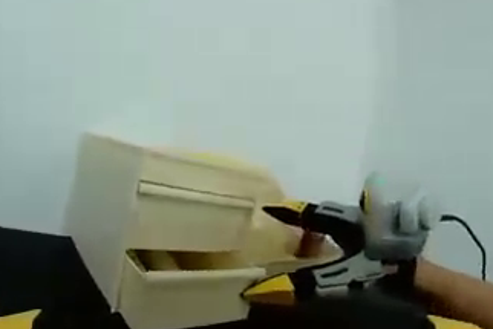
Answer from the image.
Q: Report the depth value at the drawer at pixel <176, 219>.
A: ~281 mm
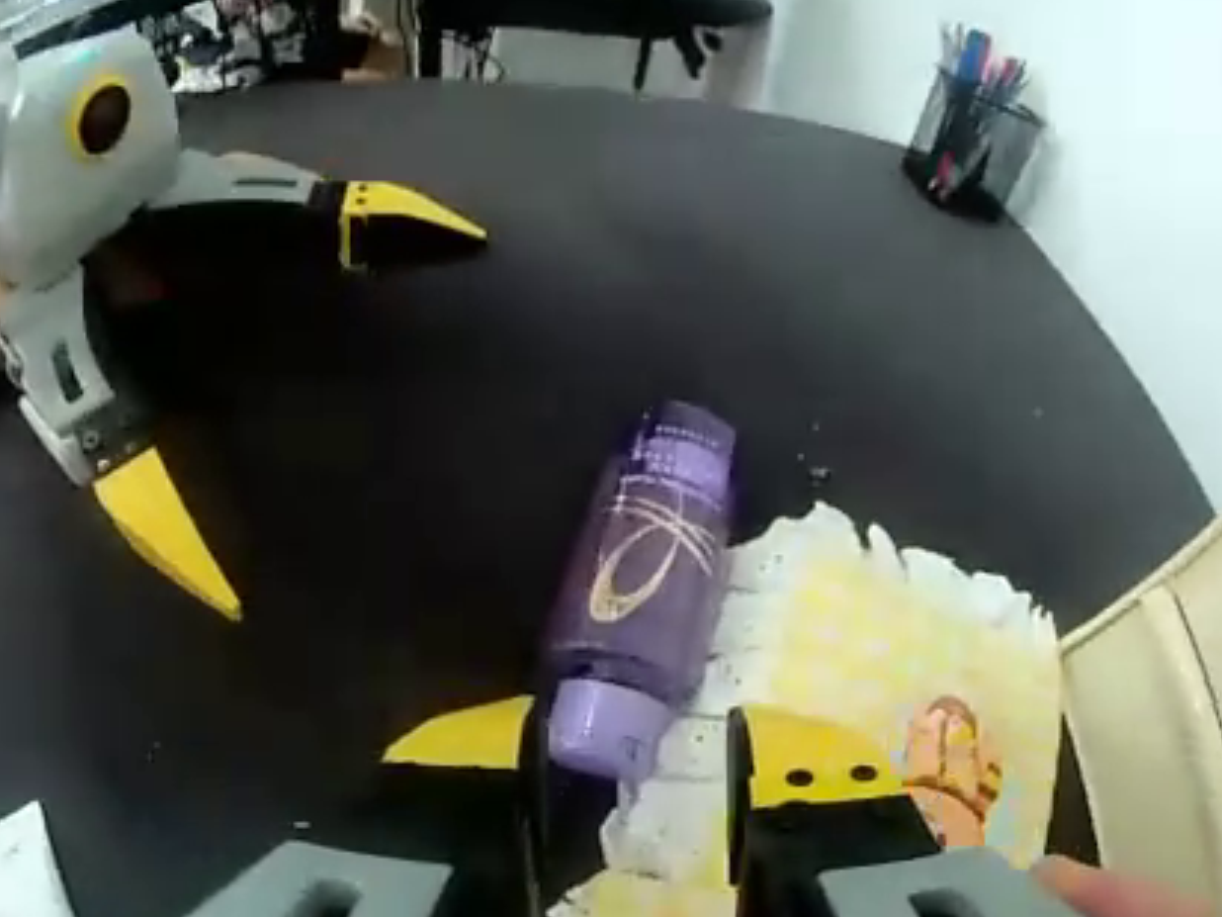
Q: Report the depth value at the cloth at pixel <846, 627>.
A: ~159 mm
